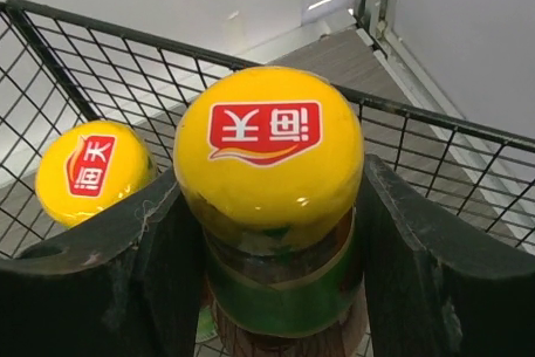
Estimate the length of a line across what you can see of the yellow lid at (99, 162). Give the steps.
Physical size ≈ 3.1 cm
Edge pixels: (39, 196), (139, 140)
Apparent size = √((139 − 39)² + (196 − 140)²) = 115 px
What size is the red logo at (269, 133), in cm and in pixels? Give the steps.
Physical size ≈ 2.0 cm
Edge pixels: (208, 135), (321, 132)
Apparent size = √((321 − 208)² + (135 − 132)²) = 113 px
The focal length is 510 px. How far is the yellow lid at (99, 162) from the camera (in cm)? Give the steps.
Depth = focal length × physical size ÷ apparent size = 510 × 3.1 ÷ 115 = 13.7 cm
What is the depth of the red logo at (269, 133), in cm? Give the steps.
Depth = focal length × physical size ÷ apparent size = 510 × 2.0 ÷ 113 = 9.0 cm
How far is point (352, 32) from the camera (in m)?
0.467
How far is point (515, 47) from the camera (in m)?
0.350
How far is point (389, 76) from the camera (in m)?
0.435
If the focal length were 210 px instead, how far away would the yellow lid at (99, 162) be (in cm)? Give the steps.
Depth = focal length × physical size ÷ apparent size = 210 × 3.1 ÷ 115 = 5.7 cm
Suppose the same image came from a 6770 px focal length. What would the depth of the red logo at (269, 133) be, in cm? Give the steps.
Depth = focal length × physical size ÷ apparent size = 6770 × 2.0 ÷ 113 = 119.8 cm
